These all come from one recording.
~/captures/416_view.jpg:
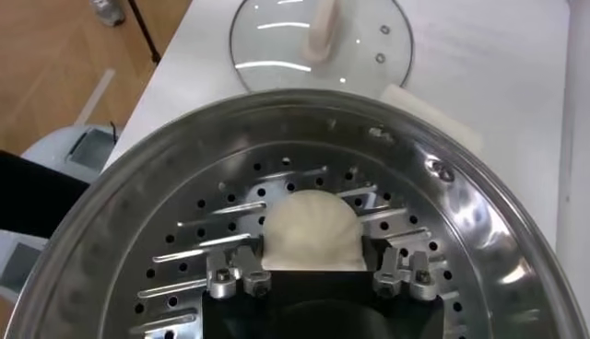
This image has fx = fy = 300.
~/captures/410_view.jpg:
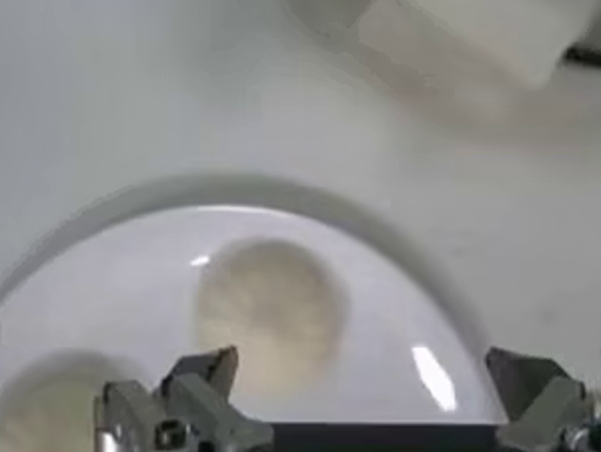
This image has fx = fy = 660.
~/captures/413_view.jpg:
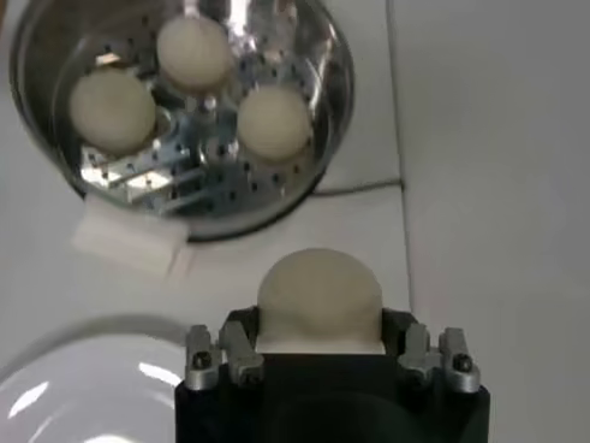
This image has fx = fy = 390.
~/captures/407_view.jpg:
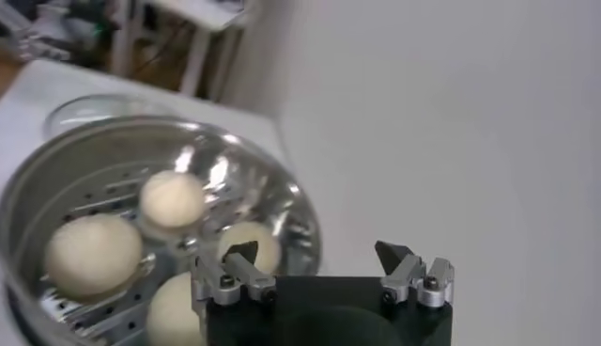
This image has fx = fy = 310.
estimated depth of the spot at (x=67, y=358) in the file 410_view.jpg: 374 mm
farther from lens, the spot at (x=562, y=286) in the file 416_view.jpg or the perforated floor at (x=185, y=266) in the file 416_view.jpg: the perforated floor at (x=185, y=266) in the file 416_view.jpg
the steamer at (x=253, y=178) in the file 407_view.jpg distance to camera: 451 mm
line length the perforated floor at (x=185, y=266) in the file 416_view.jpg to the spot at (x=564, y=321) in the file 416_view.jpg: 243 mm
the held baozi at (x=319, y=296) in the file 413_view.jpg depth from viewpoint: 222 mm
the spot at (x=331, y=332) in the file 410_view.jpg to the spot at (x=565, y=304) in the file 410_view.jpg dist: 157 mm
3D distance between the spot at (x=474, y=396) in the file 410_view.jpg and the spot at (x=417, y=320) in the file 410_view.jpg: 58 mm
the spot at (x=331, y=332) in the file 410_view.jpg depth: 394 mm
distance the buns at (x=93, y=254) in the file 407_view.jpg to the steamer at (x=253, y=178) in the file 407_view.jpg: 215 mm
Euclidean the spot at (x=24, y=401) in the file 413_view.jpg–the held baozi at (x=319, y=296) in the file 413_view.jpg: 392 mm
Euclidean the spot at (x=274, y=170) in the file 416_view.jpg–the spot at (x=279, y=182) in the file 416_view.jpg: 12 mm
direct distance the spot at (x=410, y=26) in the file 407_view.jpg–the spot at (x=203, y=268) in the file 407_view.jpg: 570 mm
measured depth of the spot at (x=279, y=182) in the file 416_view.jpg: 254 mm
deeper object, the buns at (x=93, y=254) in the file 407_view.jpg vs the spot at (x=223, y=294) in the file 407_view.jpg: the buns at (x=93, y=254) in the file 407_view.jpg
